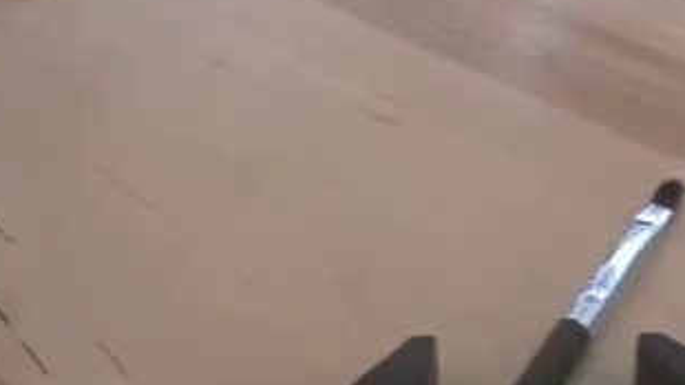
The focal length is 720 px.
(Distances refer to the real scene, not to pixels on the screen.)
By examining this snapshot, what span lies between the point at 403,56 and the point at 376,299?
2.30 inches

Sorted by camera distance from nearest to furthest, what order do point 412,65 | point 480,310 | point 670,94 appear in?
point 480,310 → point 670,94 → point 412,65

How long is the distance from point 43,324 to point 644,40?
121 millimetres

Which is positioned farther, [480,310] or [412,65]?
[412,65]

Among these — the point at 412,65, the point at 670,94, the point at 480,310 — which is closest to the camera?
the point at 480,310

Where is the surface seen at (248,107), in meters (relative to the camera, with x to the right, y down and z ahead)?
(-0.018, -0.017, 0.149)

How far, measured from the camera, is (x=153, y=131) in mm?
151

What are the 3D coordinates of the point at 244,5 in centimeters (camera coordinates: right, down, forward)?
(-2.1, -4.2, 17.3)

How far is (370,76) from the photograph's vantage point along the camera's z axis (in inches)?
5.81

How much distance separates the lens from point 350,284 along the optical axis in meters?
0.116

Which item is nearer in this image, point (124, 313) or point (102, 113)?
point (124, 313)

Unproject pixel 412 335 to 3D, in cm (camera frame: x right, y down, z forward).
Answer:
(1.1, 2.2, 10.7)

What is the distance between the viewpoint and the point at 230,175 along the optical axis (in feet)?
0.452

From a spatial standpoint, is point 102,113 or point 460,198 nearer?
point 460,198

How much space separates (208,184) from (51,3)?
0.080 metres

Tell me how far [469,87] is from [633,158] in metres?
0.036

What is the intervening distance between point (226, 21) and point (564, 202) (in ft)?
0.301

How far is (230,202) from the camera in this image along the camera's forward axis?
0.133 meters

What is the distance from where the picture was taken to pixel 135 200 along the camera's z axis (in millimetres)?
139

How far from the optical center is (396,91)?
0.143 meters

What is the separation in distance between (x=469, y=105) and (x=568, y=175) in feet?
0.086

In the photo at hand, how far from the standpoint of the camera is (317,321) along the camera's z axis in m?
0.113

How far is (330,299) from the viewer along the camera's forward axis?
0.115 metres
